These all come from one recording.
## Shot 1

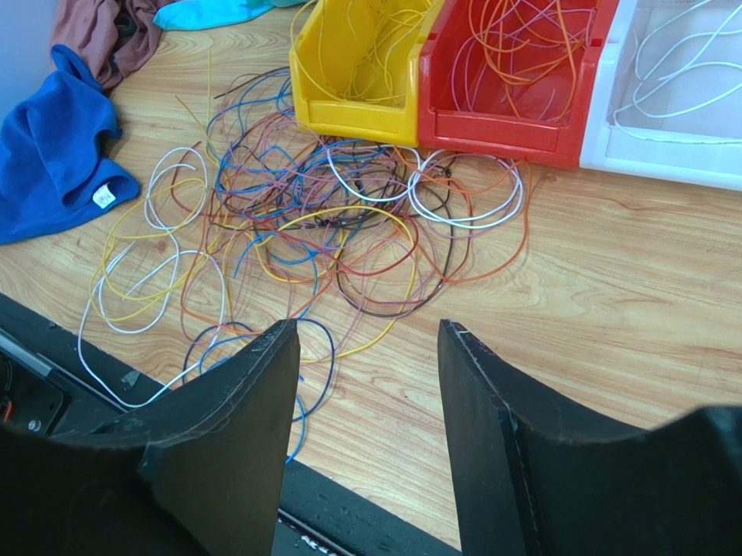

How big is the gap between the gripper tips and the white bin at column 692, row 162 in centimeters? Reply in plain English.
The straight-line distance between the gripper tips and the white bin at column 692, row 162 is 26.3 centimetres.

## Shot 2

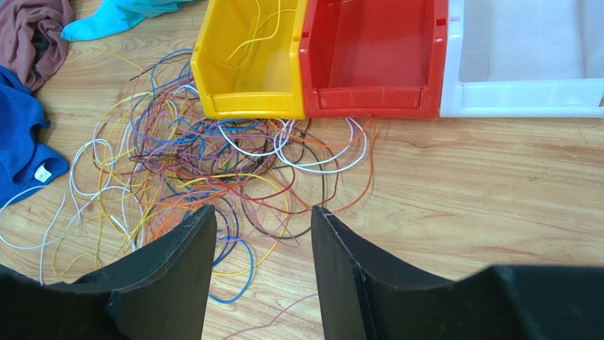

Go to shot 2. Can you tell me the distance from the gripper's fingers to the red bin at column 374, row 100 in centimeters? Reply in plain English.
Distance from the claw tips to the red bin at column 374, row 100 is estimated at 20.7 centimetres.

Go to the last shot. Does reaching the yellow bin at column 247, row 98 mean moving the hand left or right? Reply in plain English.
With respect to the fingers, the yellow bin at column 247, row 98 is located on the left.

